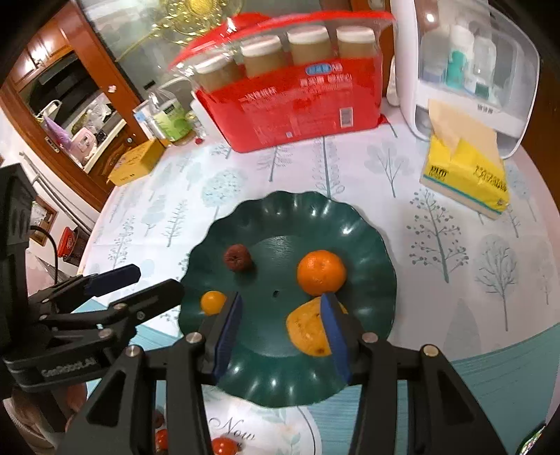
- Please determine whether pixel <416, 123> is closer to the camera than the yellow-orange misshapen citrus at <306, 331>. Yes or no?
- No
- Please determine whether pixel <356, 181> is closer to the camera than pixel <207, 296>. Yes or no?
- No
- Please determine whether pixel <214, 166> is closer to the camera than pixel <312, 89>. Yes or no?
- No
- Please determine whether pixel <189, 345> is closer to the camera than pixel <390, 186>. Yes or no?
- Yes
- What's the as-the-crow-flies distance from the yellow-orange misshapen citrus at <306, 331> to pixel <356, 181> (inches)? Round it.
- Approx. 8 inches
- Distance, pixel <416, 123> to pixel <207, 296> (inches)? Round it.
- Approx. 15 inches
